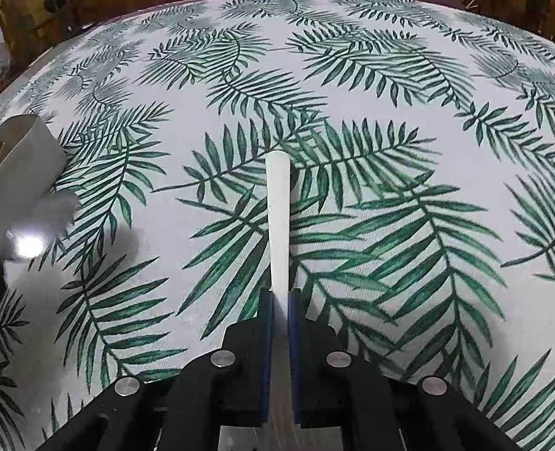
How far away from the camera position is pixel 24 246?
4.32 inches

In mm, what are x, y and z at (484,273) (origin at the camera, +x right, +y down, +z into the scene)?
(103, 24, 127)

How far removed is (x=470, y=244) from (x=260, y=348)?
0.12 meters

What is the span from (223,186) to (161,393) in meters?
0.13

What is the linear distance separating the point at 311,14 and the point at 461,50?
0.697 feet

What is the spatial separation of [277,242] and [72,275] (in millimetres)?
132

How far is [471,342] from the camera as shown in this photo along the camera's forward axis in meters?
0.11

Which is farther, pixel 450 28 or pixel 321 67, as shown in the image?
pixel 450 28

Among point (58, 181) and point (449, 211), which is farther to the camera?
point (58, 181)

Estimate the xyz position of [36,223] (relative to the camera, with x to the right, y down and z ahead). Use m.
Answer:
(-0.113, -0.001, 0.112)

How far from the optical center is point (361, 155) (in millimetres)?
182

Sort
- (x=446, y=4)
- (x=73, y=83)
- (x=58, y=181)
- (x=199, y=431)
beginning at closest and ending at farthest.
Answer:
(x=199, y=431) < (x=58, y=181) < (x=73, y=83) < (x=446, y=4)

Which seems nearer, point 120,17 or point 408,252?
point 408,252

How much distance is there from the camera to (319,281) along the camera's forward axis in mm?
140

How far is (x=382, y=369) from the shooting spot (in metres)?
0.11

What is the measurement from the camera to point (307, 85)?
0.24m

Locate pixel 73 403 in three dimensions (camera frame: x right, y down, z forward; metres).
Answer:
(-0.107, 0.093, 0.114)

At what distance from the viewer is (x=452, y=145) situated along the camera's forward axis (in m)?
0.18

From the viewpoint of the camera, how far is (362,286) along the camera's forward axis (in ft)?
0.44

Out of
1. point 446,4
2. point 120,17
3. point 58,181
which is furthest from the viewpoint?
point 120,17

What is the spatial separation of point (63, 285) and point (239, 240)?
0.12 m

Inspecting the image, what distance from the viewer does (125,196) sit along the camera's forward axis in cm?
19.3

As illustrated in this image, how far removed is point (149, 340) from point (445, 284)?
145mm
